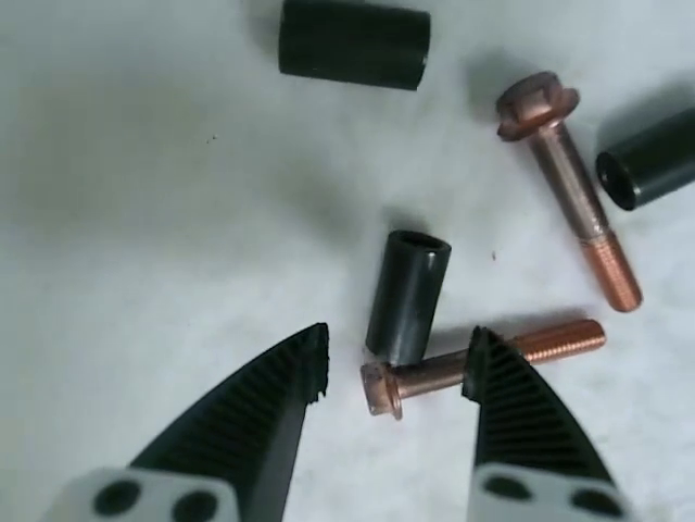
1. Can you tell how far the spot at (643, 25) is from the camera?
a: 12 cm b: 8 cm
a
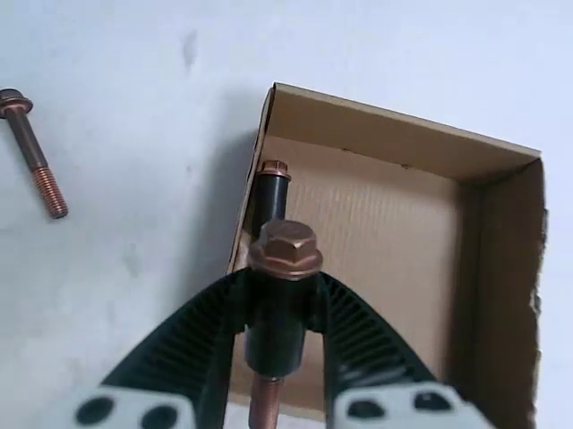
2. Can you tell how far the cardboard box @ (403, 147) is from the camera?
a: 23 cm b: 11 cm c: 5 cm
a
